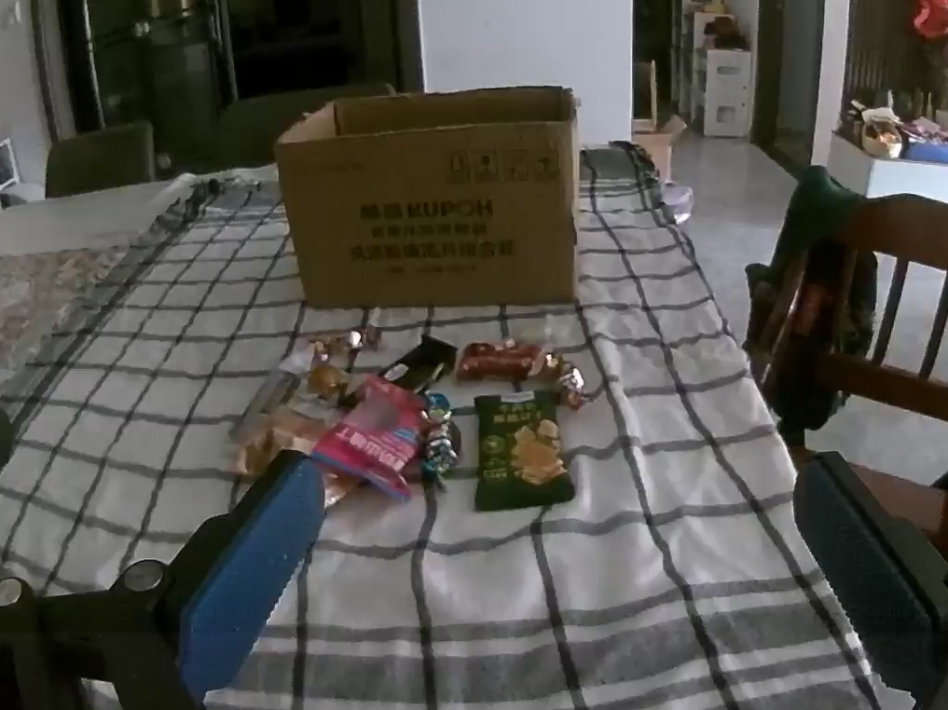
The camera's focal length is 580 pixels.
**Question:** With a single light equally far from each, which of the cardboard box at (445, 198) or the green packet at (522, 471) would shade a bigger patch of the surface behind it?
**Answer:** The cardboard box

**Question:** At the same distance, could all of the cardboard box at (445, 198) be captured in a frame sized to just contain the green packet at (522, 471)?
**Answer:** No

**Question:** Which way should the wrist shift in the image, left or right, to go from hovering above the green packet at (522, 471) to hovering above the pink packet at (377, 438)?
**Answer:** Left

